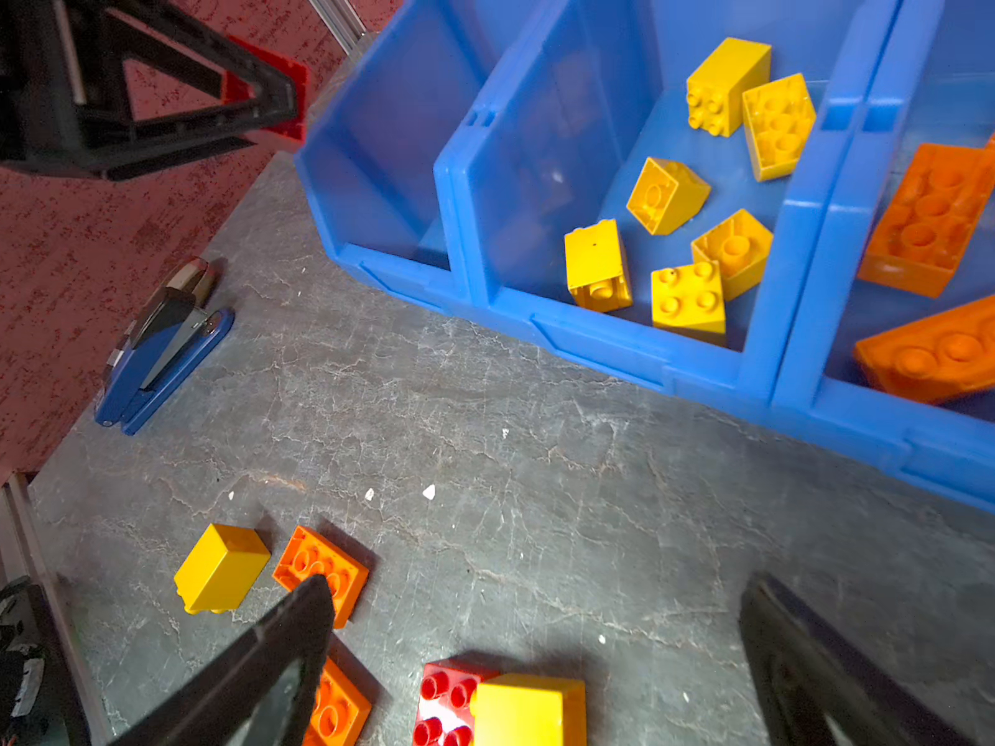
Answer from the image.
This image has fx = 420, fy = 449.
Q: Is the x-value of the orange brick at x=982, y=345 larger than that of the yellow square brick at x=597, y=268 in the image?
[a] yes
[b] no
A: a
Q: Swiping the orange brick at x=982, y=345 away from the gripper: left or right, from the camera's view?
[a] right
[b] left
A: a
